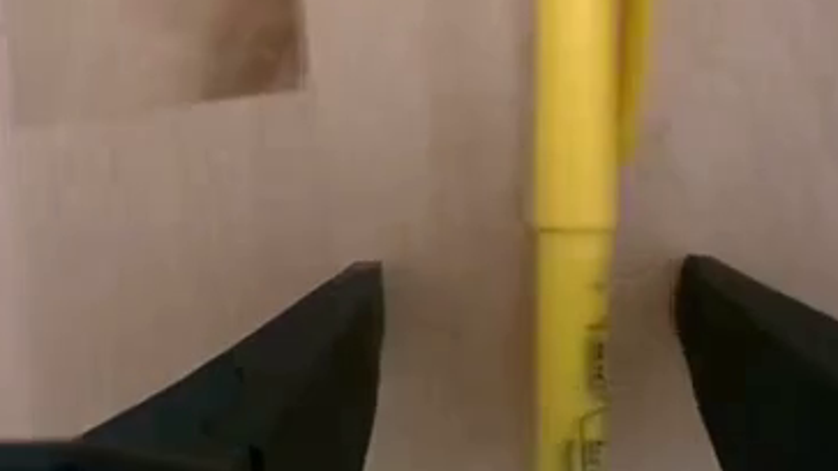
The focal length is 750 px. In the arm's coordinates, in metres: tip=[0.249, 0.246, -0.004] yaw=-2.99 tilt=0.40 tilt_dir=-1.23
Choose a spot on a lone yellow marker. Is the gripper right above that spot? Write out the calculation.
Lone yellow marker: pixel (578, 158)
Where the gripper would land: (525, 286)
Offset right in the picture ≈ 0.007 m
Offset up in the picture ≈ 0.018 m
Picture right, in the arm's axes = (cos(yaw), sin(yaw)) = (cos(-2.99), sin(-2.99)) = (-0.989, -0.151)
Picture up, in the arm's axes = (-sin(yaw), cos(yaw)) = (0.151, -0.989)
Move = offset right × picture right + offset up × picture up = 0.007 × (-0.989, -0.151) + 0.018 × (0.151, -0.989) = (-0.004, -0.019) m
Goal = tip + move = (0.249, 0.246) + (-0.004, -0.019) = (0.245, 0.227) m
Length of the move = √((-0.004)² + (-0.019)²) = 0.019 m
Lined up (within 0.02 m)? 0.019 < 0.02, so yes
